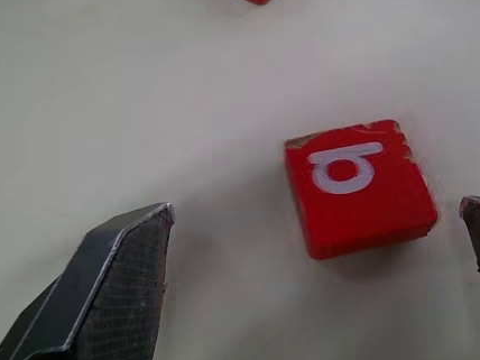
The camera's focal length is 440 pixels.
The block @ column 362, row 195 is at a depth of 10.2cm.
The width across the block @ column 362, row 195 works out to 3.0cm.
